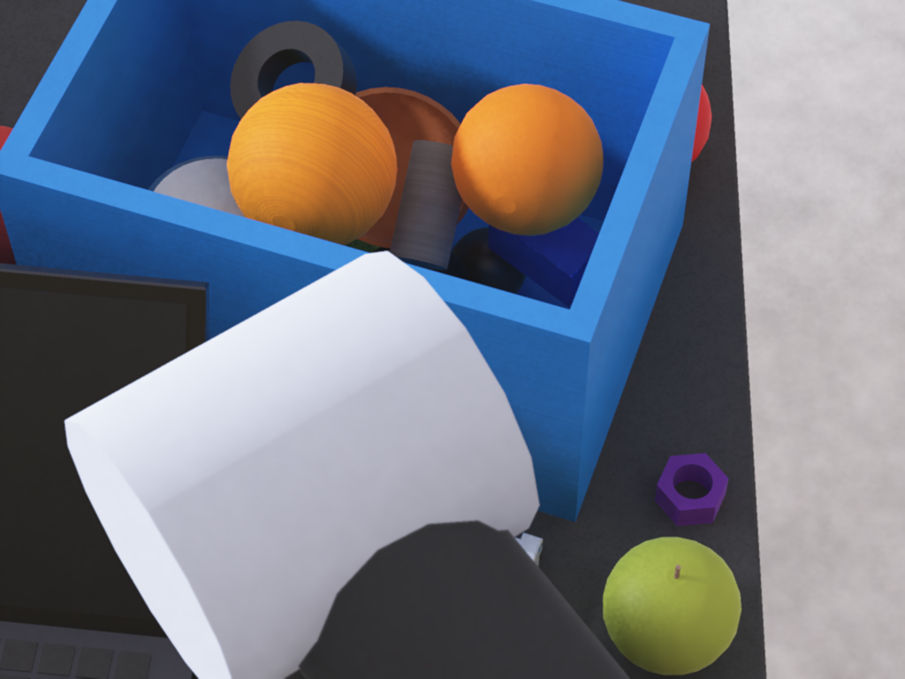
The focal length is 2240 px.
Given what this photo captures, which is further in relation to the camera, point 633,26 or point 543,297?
point 543,297

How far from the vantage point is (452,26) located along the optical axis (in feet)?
3.807

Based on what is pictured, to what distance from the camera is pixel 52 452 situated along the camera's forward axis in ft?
3.505

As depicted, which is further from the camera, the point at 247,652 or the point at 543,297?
the point at 543,297

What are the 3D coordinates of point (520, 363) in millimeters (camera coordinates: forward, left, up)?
(1045, -32, -11)

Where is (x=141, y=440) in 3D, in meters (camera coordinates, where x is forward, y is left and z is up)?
(0.490, 0.068, -0.022)

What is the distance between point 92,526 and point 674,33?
375mm

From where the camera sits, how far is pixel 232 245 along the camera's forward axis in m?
1.047

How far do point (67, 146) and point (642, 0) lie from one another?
399 mm

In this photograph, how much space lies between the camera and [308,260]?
3.400 ft

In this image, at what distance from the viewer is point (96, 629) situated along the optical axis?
110.8 centimetres

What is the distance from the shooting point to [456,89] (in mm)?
1202

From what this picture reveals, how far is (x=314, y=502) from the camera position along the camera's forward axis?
19.26 inches

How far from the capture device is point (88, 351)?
1.044 m

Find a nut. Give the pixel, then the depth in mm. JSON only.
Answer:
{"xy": [695, 472], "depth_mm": 1158}

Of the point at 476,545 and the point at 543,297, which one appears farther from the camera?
the point at 543,297

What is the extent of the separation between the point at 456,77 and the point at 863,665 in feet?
3.592

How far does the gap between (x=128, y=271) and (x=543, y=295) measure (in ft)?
0.804
